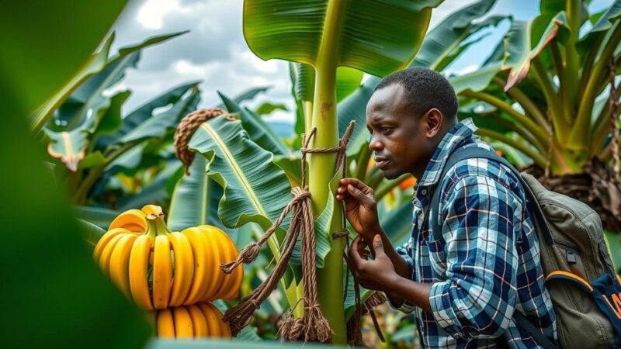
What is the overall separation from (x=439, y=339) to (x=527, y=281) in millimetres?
264

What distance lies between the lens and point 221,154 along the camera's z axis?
1.77 meters

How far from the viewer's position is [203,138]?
6.16ft

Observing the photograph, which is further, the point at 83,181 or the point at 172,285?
the point at 83,181

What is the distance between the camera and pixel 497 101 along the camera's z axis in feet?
9.20

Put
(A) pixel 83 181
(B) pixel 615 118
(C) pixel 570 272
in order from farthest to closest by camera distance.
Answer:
(A) pixel 83 181
(B) pixel 615 118
(C) pixel 570 272

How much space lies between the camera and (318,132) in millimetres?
1560

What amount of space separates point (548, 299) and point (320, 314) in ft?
1.69

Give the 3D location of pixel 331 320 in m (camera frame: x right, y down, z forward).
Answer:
(0.06, 0.38, 1.54)

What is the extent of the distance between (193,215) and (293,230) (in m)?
0.73

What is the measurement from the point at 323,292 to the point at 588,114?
1763 mm

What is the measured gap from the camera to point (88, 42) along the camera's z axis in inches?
8.3

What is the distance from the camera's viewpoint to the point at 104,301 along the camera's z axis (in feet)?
0.77

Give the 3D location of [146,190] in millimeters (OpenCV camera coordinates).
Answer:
(-986, 96, 3559)

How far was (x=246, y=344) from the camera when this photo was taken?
253 millimetres

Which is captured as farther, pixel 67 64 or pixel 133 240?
pixel 133 240

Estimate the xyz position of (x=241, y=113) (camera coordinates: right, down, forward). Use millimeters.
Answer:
(-279, -247, 2402)

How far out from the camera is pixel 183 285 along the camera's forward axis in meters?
1.35

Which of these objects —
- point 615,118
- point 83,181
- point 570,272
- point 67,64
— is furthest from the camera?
point 83,181

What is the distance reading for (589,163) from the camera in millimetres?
2617

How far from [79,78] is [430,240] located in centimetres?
176

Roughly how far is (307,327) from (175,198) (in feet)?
3.09

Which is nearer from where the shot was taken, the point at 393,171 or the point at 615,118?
the point at 393,171
